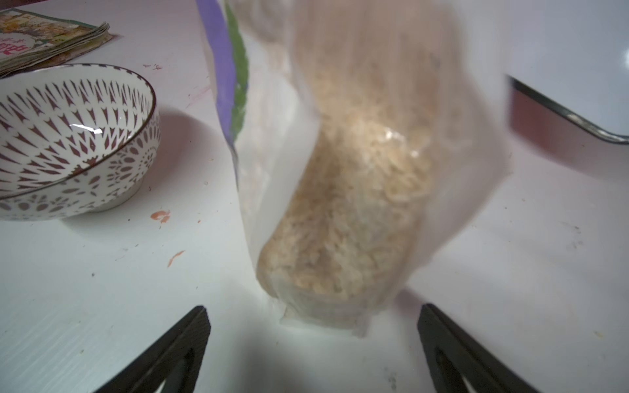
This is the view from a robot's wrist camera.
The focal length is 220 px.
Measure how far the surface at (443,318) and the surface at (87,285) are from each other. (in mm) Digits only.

189

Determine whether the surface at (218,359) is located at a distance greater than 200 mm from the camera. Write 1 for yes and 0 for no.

0

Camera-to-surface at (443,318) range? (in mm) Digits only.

83

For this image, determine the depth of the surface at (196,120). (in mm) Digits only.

218

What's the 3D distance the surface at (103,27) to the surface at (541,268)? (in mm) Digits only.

539

